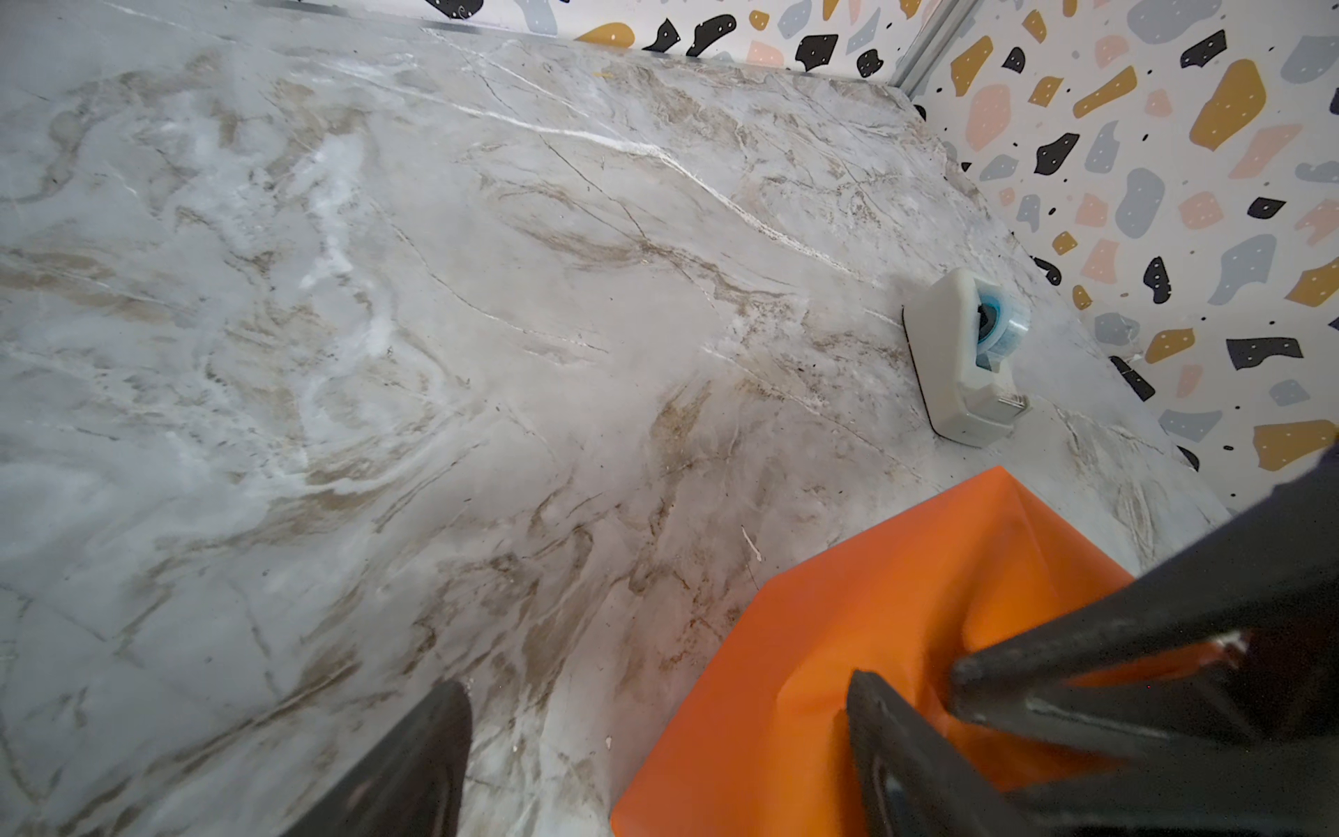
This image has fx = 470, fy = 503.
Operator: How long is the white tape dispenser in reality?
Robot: Roughly 119 millimetres
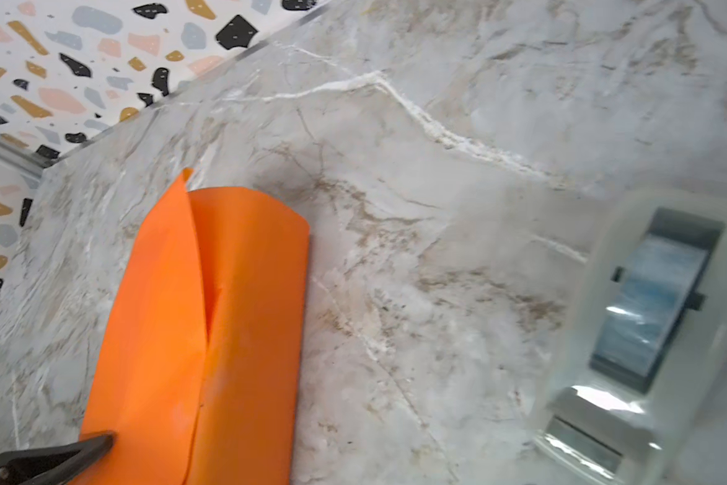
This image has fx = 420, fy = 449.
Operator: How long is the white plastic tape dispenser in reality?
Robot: Roughly 110 millimetres
